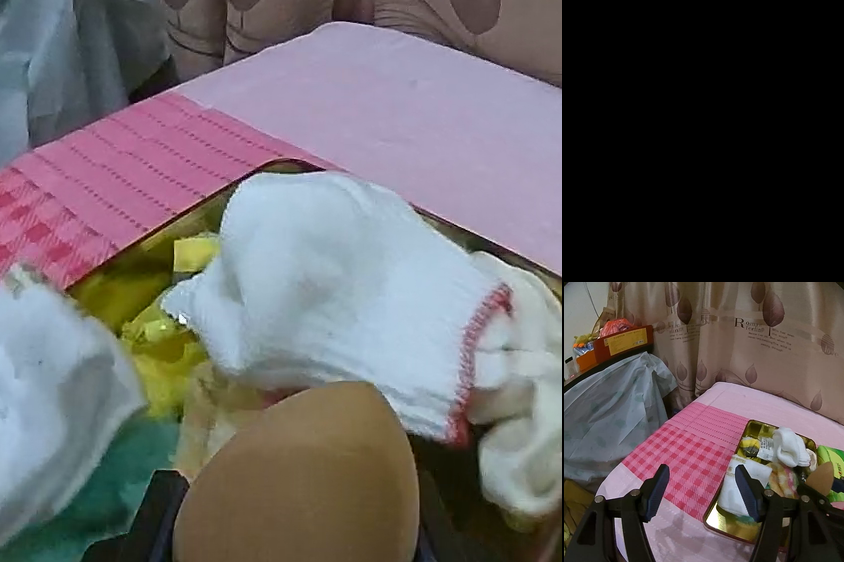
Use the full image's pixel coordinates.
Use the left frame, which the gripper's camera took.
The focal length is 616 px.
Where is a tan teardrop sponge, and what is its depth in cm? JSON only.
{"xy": [295, 528], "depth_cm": 8.7}
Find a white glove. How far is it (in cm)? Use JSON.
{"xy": [345, 293], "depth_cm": 15.6}
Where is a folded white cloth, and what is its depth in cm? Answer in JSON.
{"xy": [30, 418], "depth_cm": 16.4}
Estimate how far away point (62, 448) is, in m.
0.16
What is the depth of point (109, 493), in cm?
17.6
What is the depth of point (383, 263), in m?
0.17
